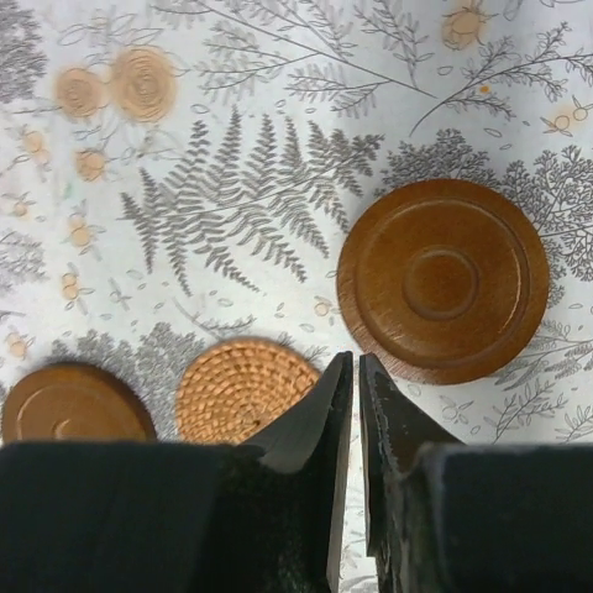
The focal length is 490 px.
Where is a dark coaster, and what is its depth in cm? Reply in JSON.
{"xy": [442, 274], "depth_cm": 25.2}
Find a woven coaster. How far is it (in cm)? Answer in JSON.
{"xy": [245, 382], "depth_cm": 29.0}
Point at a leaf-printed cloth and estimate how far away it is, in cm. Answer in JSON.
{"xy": [173, 161], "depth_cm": 27.3}
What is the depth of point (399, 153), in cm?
25.2
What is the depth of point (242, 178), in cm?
26.8
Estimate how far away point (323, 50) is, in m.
0.25
